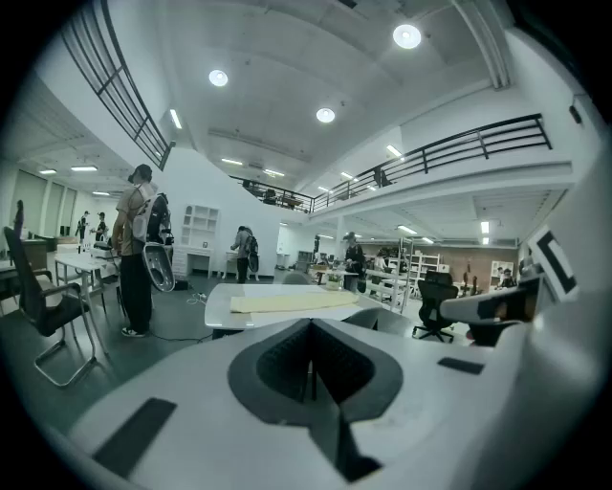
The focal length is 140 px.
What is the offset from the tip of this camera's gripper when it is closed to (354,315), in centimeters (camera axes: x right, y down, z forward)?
(25.4, 34.3, 64.4)

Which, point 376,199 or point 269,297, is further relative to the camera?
point 376,199

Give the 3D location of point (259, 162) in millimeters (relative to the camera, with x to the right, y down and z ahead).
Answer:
(-2845, -4910, 7547)

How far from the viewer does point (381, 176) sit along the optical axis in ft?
11.507

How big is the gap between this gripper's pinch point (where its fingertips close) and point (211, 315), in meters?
0.690

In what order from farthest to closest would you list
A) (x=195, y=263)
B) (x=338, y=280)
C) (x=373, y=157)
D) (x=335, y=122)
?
(x=373, y=157)
(x=335, y=122)
(x=195, y=263)
(x=338, y=280)

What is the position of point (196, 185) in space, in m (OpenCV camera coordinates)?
(-3.234, -1.758, 3.389)

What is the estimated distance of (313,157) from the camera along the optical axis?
22.645ft

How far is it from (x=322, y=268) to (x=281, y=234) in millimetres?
4498

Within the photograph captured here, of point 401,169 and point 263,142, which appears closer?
point 401,169

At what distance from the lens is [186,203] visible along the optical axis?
3.284 metres

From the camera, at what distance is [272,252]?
4598 millimetres

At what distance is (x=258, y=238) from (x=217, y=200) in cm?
169.4

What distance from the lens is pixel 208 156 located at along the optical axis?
6.422 meters

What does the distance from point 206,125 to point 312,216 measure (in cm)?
667.9

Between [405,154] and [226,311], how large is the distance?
4291mm

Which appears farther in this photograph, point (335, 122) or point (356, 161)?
point (356, 161)

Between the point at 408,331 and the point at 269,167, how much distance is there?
9.546 m

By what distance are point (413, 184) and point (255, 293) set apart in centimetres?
333.5

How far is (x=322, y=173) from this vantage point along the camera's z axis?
636.8 centimetres

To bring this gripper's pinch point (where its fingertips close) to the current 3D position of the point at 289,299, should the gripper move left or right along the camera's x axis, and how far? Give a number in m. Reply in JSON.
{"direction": "left", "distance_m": 0.135}

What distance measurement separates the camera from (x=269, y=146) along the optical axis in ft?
20.605

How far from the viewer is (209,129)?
16.428 feet

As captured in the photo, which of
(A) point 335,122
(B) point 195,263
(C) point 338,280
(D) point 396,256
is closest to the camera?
(C) point 338,280

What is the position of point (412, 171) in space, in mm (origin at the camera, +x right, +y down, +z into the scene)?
(2528, -1794, 2819)

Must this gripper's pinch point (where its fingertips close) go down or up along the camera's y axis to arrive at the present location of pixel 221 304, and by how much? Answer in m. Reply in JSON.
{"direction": "down", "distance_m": 0.269}

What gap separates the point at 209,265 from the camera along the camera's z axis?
11.003 ft
